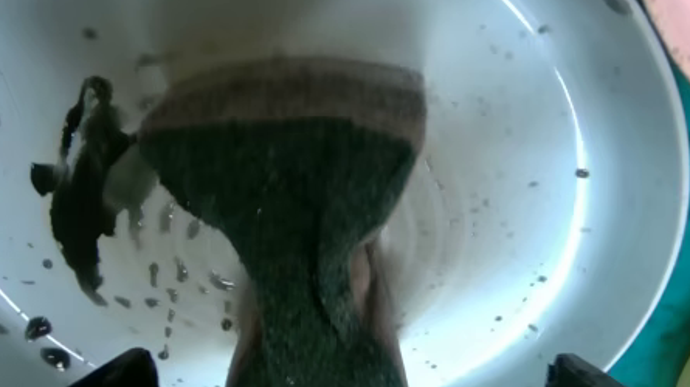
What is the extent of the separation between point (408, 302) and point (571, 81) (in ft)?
0.243

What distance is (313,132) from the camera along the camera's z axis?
0.082m

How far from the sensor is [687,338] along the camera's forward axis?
0.522 feet

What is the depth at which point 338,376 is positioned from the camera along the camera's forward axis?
4.41 inches

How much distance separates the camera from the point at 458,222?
0.421 ft

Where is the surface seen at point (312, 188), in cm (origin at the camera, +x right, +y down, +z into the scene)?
(-0.5, -0.1, 8.6)

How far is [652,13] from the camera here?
3.14 inches

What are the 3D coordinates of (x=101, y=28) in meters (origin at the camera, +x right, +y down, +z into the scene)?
(-0.049, -0.033, 0.101)

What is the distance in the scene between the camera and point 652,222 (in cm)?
11.0

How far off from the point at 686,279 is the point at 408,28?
0.113 m

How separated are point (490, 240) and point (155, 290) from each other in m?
0.093

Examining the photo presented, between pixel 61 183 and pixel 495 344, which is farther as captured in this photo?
pixel 495 344

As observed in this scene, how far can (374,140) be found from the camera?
0.084 m

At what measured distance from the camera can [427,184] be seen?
0.399ft

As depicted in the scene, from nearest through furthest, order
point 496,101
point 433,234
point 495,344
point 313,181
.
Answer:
point 313,181
point 496,101
point 433,234
point 495,344

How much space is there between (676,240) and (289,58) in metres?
0.091

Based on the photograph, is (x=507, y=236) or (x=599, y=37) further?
(x=507, y=236)

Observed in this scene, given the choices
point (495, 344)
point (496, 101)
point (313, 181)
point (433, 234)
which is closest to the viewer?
point (313, 181)

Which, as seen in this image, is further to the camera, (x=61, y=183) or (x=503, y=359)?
(x=503, y=359)

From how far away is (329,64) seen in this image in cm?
10.4

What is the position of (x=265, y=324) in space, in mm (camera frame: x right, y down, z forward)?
(-16, 27, 104)

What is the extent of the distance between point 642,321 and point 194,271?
11.5 cm

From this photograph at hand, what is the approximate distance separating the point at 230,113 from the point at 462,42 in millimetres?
49
